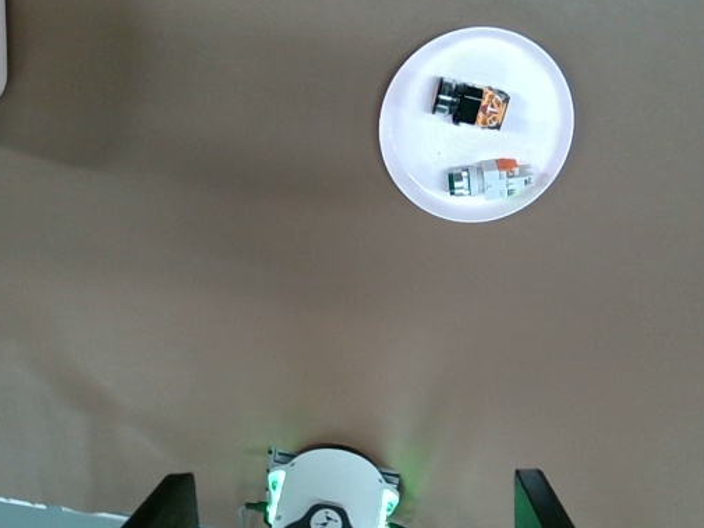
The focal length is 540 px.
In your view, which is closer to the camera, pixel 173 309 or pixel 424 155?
pixel 424 155

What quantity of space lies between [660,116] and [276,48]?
369 millimetres

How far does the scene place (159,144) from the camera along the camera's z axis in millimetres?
578

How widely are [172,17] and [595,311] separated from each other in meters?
0.533

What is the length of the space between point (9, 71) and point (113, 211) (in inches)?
6.37

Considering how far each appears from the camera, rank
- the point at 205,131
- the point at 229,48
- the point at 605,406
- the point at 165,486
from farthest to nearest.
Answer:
the point at 605,406 → the point at 205,131 → the point at 229,48 → the point at 165,486

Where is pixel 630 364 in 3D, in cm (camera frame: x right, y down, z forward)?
(33.5, 12.1, 62.0)

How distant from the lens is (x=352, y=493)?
0.689 meters

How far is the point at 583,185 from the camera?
1.757ft

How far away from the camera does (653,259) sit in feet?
1.834

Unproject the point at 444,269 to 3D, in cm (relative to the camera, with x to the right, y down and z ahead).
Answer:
(10.3, 0.6, 59.8)

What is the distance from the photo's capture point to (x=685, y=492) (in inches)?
27.45

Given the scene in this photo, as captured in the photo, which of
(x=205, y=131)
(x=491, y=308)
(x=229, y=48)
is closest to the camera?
(x=229, y=48)

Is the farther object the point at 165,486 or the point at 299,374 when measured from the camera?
the point at 299,374

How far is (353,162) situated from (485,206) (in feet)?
0.469

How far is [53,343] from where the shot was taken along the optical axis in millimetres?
718

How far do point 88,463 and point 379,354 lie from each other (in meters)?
0.491

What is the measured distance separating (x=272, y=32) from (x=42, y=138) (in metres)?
0.275

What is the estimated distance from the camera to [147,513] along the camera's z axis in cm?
12.6

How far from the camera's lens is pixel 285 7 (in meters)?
0.504

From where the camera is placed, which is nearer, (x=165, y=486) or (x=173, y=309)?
(x=165, y=486)

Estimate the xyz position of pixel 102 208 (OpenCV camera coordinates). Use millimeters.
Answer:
(-276, -61, 620)

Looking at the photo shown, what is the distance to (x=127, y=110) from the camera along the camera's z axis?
1.859 feet
